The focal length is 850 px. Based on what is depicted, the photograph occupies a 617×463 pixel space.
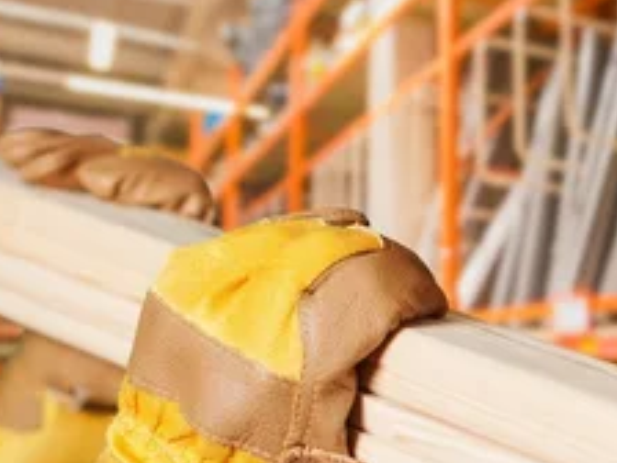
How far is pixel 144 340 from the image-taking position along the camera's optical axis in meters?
0.68

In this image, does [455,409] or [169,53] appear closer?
[455,409]

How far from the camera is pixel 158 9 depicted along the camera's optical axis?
11.9 m

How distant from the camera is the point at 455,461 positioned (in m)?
0.57

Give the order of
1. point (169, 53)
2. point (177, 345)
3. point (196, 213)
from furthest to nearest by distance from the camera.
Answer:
point (169, 53) → point (196, 213) → point (177, 345)

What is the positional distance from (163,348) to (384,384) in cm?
17

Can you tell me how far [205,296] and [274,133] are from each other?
21.2ft

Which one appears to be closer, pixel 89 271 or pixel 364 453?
pixel 364 453

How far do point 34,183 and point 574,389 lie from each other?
633mm

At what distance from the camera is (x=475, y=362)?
567 millimetres

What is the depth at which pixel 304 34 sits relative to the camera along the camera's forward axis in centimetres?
647

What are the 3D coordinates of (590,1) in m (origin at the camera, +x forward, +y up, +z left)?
(3.54, 0.99, -1.21)

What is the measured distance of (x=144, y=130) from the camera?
50.3 ft

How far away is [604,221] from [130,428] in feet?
8.17

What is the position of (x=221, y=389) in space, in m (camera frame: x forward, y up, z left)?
(0.63, -0.11, 0.06)

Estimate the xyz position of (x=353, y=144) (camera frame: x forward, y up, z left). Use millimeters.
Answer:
(5076, 506, -285)

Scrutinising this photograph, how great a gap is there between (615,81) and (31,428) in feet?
7.92

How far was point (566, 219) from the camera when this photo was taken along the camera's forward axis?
3062 mm

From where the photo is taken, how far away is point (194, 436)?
0.65 m

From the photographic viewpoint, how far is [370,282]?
62 centimetres

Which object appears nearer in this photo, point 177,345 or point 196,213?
point 177,345

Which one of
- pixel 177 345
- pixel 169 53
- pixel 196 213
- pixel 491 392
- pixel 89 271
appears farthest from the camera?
pixel 169 53

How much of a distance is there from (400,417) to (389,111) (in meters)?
3.93
